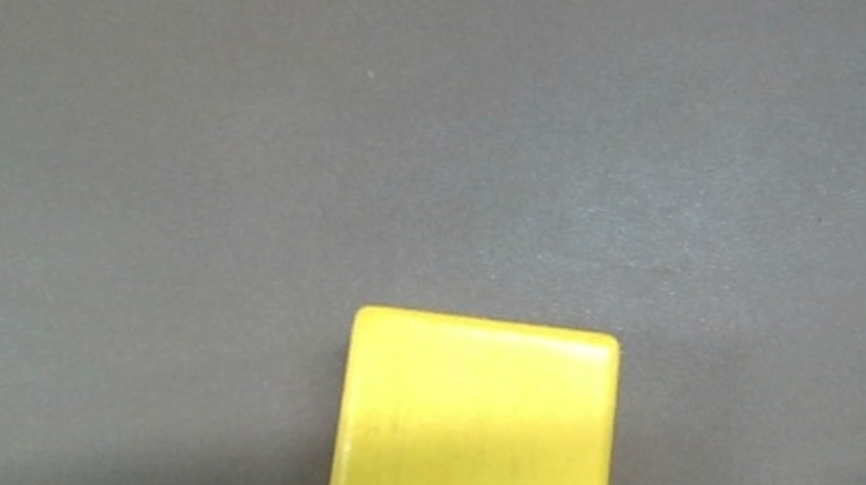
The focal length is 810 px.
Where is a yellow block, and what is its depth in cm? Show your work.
Position in the image: (477, 423)
Edges: (338, 445), (608, 477)
Apparent size = √((608 − 338)² + (477 − 445)²) = 272 px
Actual size ≈ 4.7 cm
Depth = focal length × actual size ÷ apparent size = 810 × 4.7 ÷ 272 = 14.0 cm
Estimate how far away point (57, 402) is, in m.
0.18
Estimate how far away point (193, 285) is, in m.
0.19
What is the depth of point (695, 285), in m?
0.19
